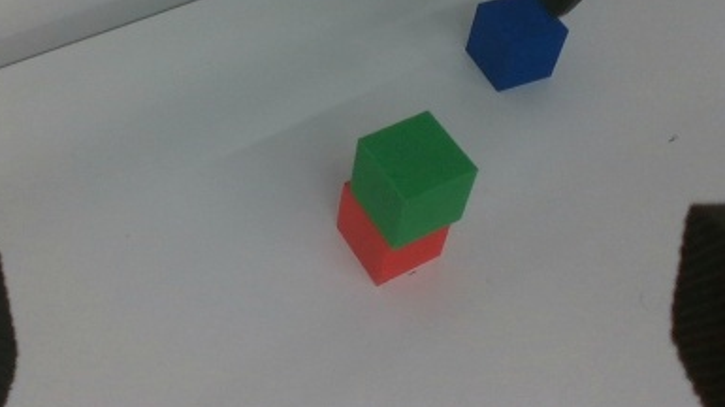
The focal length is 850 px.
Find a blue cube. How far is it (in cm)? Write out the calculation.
Position in the image: (516, 38)
Opposite edges: (470, 53), (564, 25)
Span in pixels = √((564 − 470)² + (53 − 25)²) = 98 px
Real span ≈ 7.4 cm
Distance = focal length × real span / span in pixels = 850 × 7.4 / 98 = 64.2 cm
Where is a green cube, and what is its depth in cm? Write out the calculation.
Position in the image: (415, 172)
Opposite edges: (388, 127), (438, 228)
Span in pixels = √((438 − 388)² + (228 − 127)²) = 113 px
Real span ≈ 6.6 cm
Distance = focal length × real span / span in pixels = 850 × 6.6 / 113 = 49.6 cm
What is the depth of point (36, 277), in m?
0.518
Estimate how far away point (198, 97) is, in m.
0.627
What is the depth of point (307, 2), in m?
0.703
